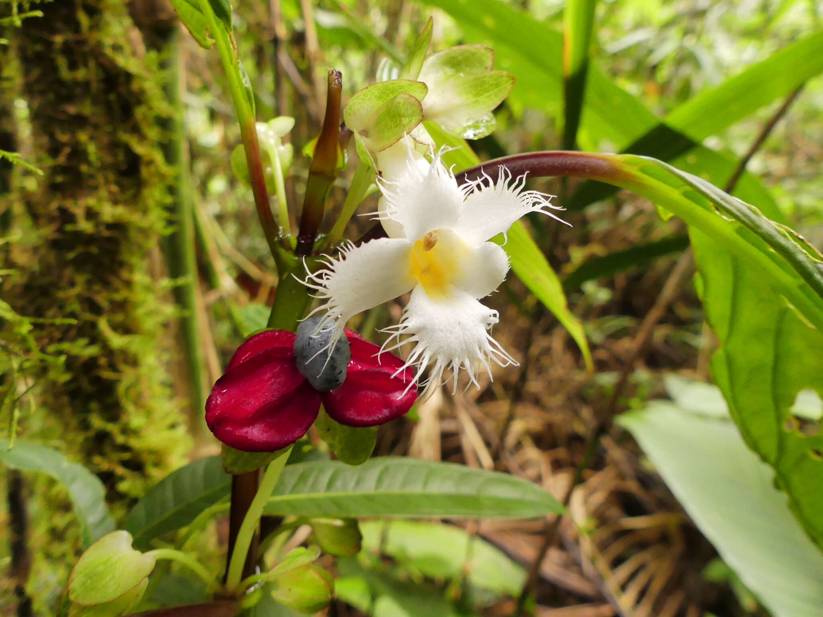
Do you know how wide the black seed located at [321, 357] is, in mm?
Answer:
8 mm.
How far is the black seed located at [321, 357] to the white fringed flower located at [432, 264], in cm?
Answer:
2.2 cm.
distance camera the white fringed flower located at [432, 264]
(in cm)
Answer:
8.8 cm.
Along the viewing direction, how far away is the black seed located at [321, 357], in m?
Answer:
0.085 m.
